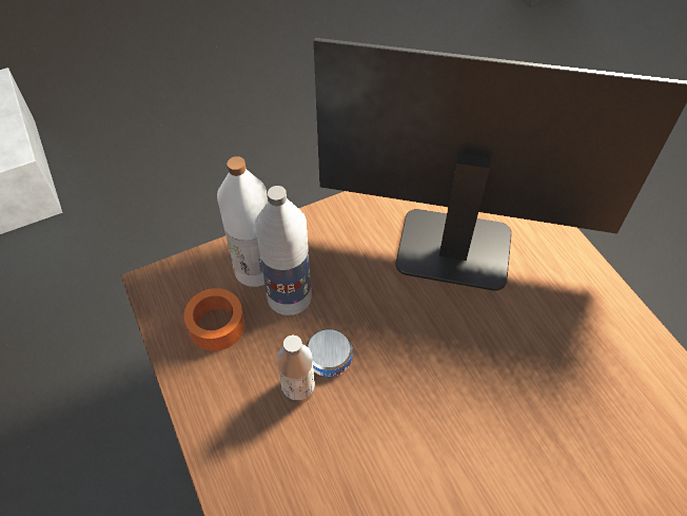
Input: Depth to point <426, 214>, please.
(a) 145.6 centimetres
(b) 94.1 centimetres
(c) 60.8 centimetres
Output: (a) 145.6 centimetres
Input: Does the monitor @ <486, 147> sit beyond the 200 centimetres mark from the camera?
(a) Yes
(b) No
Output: (b) No
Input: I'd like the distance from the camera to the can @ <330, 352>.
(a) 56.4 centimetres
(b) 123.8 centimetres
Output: (b) 123.8 centimetres
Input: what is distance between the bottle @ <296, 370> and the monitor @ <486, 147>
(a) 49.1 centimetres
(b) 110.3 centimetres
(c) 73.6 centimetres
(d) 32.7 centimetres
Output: (a) 49.1 centimetres
